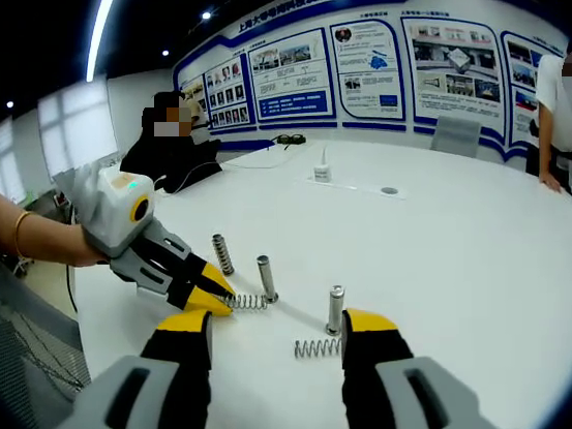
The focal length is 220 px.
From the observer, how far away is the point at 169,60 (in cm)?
347.9

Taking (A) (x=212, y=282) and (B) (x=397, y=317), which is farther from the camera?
(A) (x=212, y=282)

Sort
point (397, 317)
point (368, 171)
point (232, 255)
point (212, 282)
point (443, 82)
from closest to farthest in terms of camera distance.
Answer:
point (397, 317) < point (212, 282) < point (232, 255) < point (368, 171) < point (443, 82)

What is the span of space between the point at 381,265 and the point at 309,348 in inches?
5.63

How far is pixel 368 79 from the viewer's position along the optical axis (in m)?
1.724

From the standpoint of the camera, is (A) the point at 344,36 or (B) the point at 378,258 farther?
(A) the point at 344,36

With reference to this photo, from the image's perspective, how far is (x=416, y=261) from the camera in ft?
0.814

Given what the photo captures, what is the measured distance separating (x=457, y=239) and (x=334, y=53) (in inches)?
90.12

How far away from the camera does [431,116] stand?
152.3 cm

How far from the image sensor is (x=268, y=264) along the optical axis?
0.205 m

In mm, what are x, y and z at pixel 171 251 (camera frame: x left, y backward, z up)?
(124, -211, -41)

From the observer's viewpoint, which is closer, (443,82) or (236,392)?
(236,392)

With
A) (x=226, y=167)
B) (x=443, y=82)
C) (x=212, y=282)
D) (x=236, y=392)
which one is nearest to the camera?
(x=236, y=392)

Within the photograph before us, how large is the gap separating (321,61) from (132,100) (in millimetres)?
3860

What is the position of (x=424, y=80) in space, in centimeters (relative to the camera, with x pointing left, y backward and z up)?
(-127.0, -138.6, 120.0)

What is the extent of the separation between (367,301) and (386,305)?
0.84 inches

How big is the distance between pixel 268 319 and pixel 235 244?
159 mm

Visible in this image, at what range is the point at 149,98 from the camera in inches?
137.50

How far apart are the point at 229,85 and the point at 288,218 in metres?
3.282

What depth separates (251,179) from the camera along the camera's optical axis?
632 mm

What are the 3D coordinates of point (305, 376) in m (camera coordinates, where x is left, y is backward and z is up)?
(-0.018, -0.144, -0.136)

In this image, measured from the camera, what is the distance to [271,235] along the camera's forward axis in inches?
13.79

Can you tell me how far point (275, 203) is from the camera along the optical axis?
46.1 centimetres
